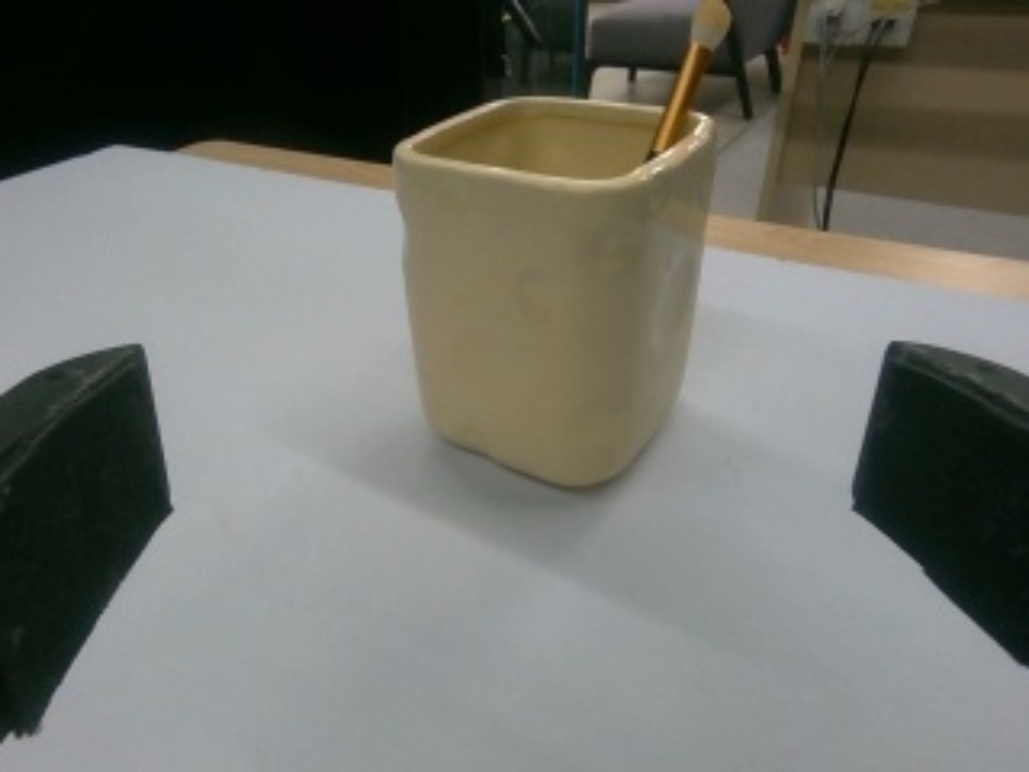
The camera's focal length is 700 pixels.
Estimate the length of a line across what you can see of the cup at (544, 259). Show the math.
Actual span ~ 13.5 cm
Endpoints: (525, 475), (559, 100)
Span in the image = sqrt((559 - 525)**2 + (475 - 100)**2) = 377 px
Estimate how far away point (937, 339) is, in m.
0.308
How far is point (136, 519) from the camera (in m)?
0.081
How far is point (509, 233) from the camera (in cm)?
19.5
